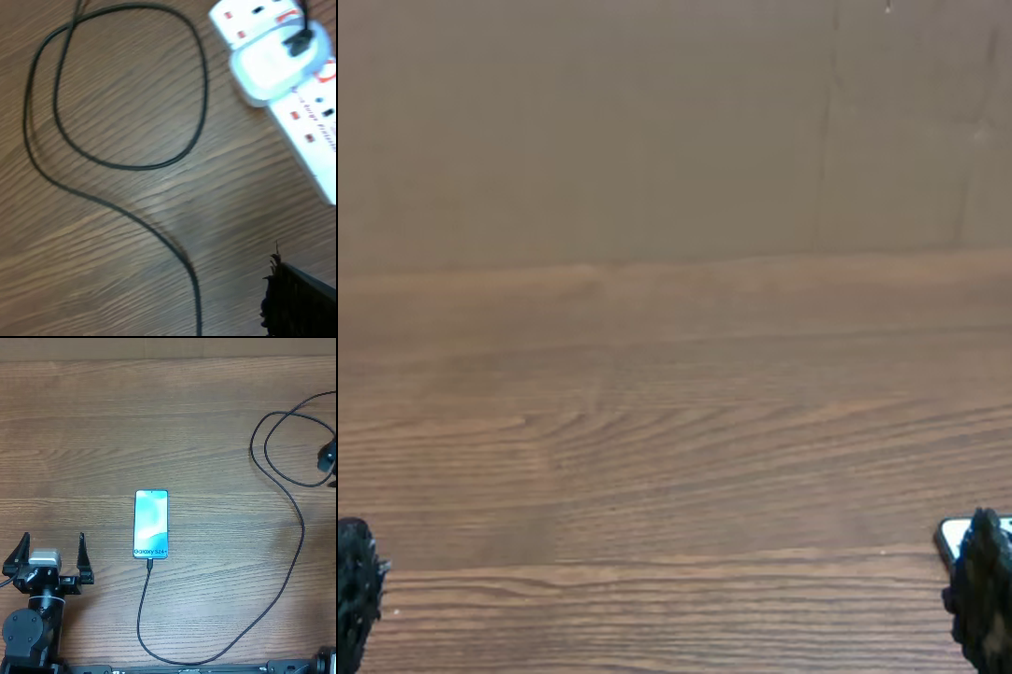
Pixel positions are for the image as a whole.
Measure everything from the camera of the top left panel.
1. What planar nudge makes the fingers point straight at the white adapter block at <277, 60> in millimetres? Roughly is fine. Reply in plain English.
Needs 115 mm to the right and 50 mm up to point at the white adapter block at <277, 60>.
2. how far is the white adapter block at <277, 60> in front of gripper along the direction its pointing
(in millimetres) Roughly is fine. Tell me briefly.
170 mm or so.
